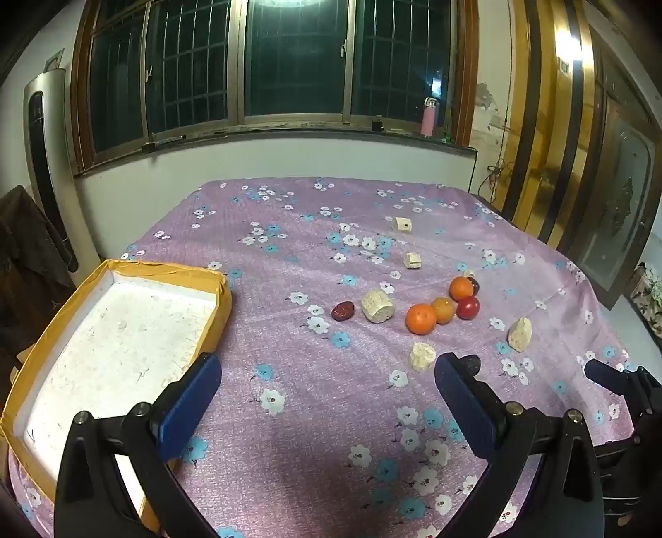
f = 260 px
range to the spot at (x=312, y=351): 241 millimetres
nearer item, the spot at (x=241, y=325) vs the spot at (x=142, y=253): The spot at (x=241, y=325)
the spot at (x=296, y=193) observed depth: 588 millimetres
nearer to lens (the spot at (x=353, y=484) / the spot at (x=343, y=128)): The spot at (x=353, y=484)
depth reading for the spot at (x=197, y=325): 254 millimetres
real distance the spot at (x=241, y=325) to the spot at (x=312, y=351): 84 millimetres
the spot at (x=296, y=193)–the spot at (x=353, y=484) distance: 580 millimetres
